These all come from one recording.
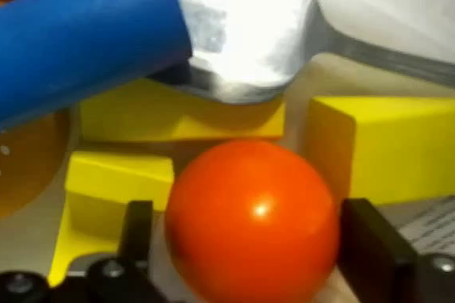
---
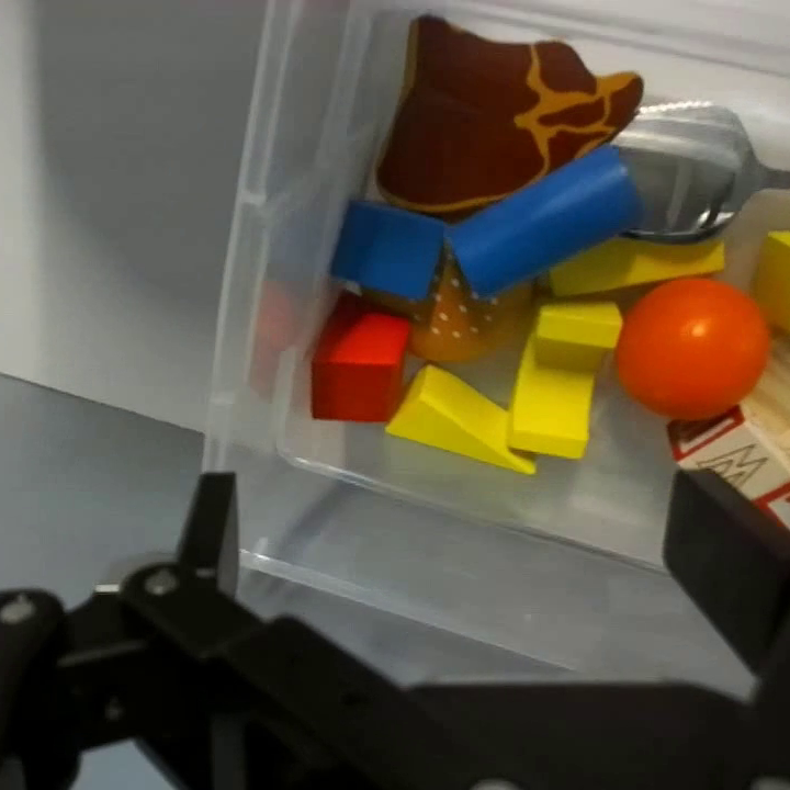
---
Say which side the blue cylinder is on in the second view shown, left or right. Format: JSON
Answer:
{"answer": "right"}
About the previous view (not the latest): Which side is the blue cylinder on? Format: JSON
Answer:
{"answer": "left"}
